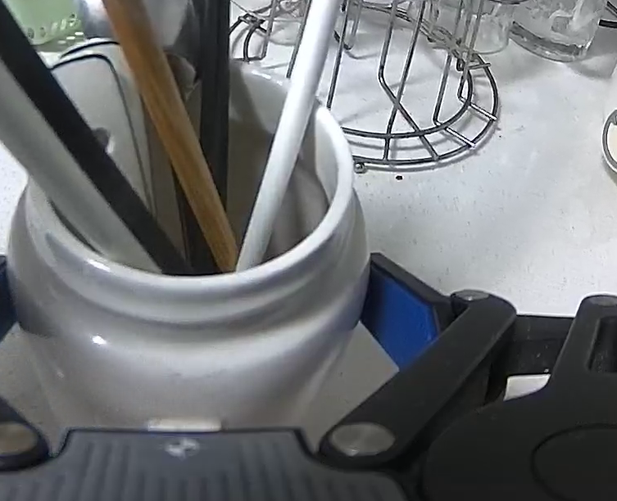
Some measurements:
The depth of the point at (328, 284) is 4.2 inches.
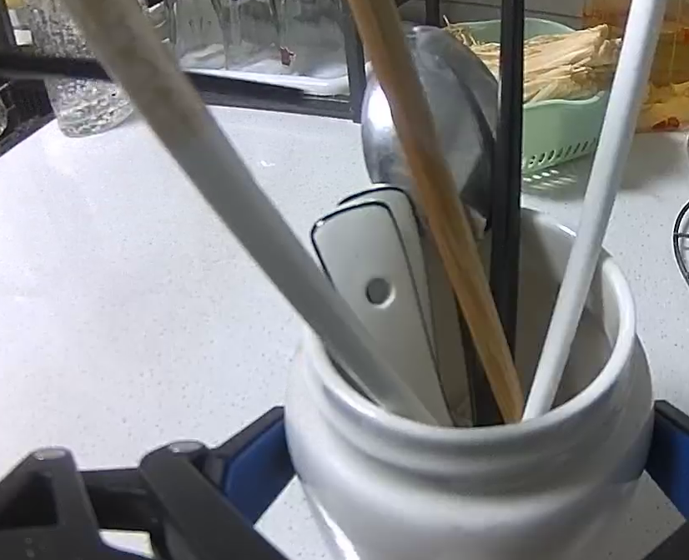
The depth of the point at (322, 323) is 3.3 inches.
